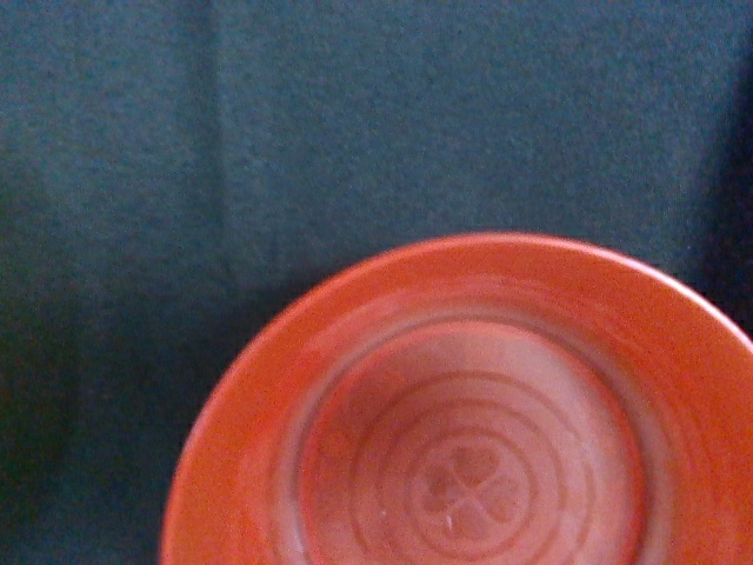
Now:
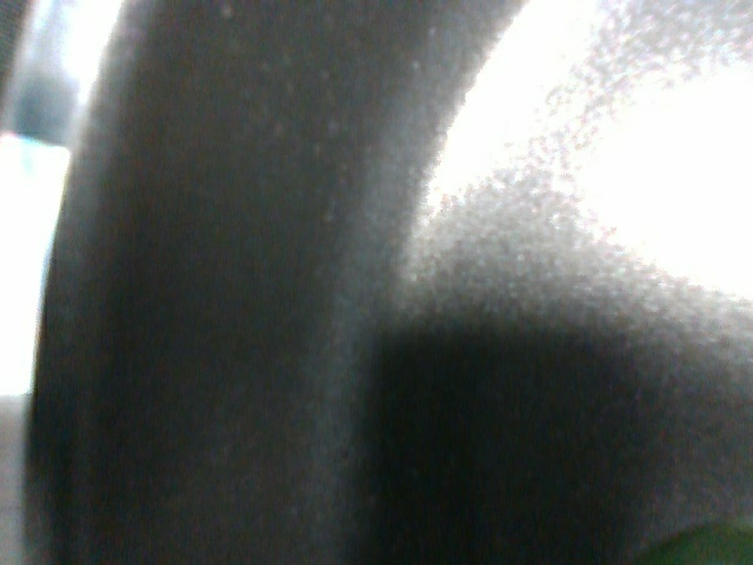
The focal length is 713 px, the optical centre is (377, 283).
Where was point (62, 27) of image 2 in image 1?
out of view
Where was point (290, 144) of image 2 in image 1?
out of view
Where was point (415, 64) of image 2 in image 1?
out of view
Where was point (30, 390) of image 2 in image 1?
out of view
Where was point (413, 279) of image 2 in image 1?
out of view
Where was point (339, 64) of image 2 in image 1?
out of view
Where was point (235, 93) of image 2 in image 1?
out of view
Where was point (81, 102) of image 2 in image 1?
out of view
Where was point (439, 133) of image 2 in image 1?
out of view
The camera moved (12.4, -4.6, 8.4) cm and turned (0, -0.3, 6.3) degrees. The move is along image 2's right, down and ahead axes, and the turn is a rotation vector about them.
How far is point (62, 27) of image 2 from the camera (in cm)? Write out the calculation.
In image 1: out of view, so can't triangulate
Estimated depth ≈ 5.2 cm
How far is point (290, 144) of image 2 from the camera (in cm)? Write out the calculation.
In image 1: out of view, so can't triangulate
Estimated depth ≈ 7.3 cm
